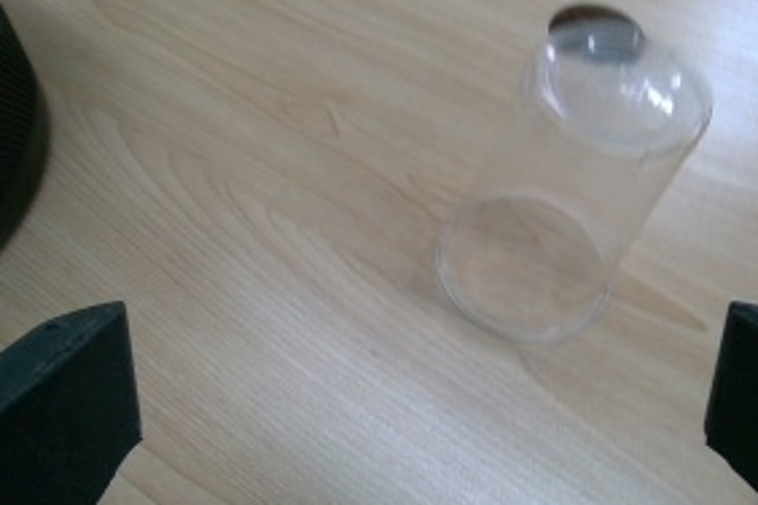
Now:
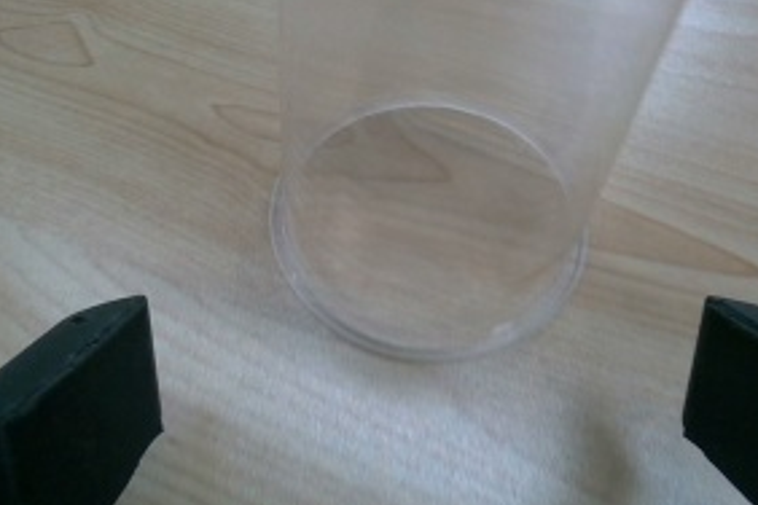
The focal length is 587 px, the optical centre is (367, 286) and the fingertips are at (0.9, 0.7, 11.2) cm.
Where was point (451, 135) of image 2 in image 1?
[542, 218]
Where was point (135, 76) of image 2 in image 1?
[364, 148]
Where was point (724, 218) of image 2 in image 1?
[690, 294]
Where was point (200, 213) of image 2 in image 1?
[397, 237]
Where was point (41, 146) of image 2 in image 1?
[310, 181]
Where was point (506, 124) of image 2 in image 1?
[574, 216]
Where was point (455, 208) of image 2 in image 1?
[538, 259]
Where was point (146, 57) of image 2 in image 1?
[370, 137]
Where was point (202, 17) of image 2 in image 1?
[404, 117]
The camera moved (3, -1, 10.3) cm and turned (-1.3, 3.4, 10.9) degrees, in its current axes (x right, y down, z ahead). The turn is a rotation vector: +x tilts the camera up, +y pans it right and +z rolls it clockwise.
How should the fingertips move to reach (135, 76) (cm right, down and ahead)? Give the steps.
Match in image 1: (364, 148)
Lens distortion: small
Without the rotation = (364, 148) rotated by (1.3, -3.4, -10.9) degrees = (302, 140)
Parallax in x = 302 - 135 = 167 px
Pixels from centre = 302 - 367 = -65 px
Depth = (focal length · move right - pixels from centre · move ahead) / parallax = (587 · 3 - (-65) · 10.3) / 167 = (1761 - (-669.5)) / 167 = 2430.5 / 167 = 14.6 cm
Right of the camera = (x - centre x) · depth / focal length = (135 - 367) · 14.6 / 587 = -5.8 cm
Down from the camera = (y - centre y) · depth / focal length = (76 - 286) · 14.6 / 587 = -5.2 cm
From the fingertips = (right, down, depth) - fingertips = (-5.8, -5.2, 14.6) - (0.9, 0.7, 11.2) = (-6.7, -5.9, 3.4) cm
Between the fingers? no
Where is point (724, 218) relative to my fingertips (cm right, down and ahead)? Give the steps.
Match in image 1: (690, 294)
Lens distortion: small
Without the rotation = (690, 294) rotated by (1.3, -3.4, -10.9) degrees = (641, 224)
Parallax in x = 641 - 724 = -83 px
Pixels from centre = 641 - 367 = 274 px
Depth = (focal length · move right - pixels from centre · move ahead) / parallax = (587 · 3 - 274 · 10.3) / (-83) = (1761 - 2822.2) / (-83) = -1061.2 / (-83) = 12.8 cm
Right of the camera = (x - centre x) · depth / focal length = (724 - 367) · 12.8 / 587 = 7.8 cm
Down from the camera = (y - centre y) · depth / focal length = (218 - 286) · 12.8 / 587 = -1.5 cm
From the fingertips = (right, down, depth) - fingertips = (7.8, -1.5, 12.8) - (0.9, 0.7, 11.2) = (6.9, -2.2, 1.6) cm
Between the fingers? no
